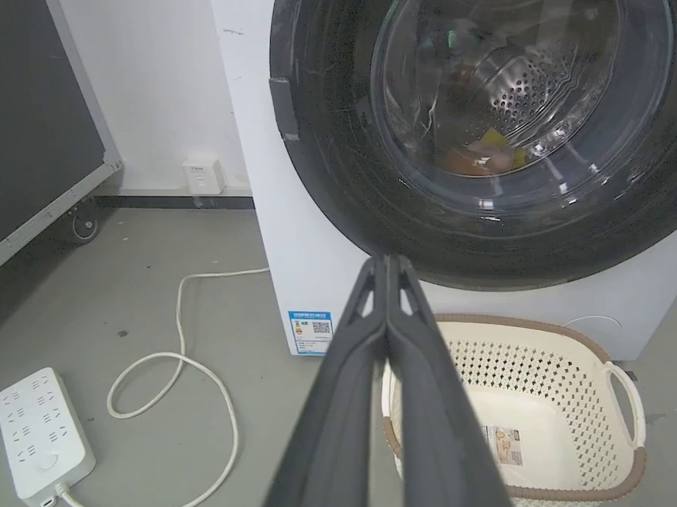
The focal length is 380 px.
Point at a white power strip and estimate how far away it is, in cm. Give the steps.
Location: (49, 454)
Endpoints: (7, 455), (79, 424)
Apparent span = sqrt((79 - 7)^2 + (455 - 424)^2) = 78 px
True span ≈ 11.0 cm
Distance = focal length * true span / apparent span = 380 * 11.0 / 78 = 53.6 cm
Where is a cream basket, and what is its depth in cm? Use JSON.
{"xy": [536, 373], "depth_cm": 61.4}
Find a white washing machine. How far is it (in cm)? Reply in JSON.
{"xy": [502, 122], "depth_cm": 45.3}
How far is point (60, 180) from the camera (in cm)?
89.0
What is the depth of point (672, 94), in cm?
37.4
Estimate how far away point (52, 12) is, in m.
0.832
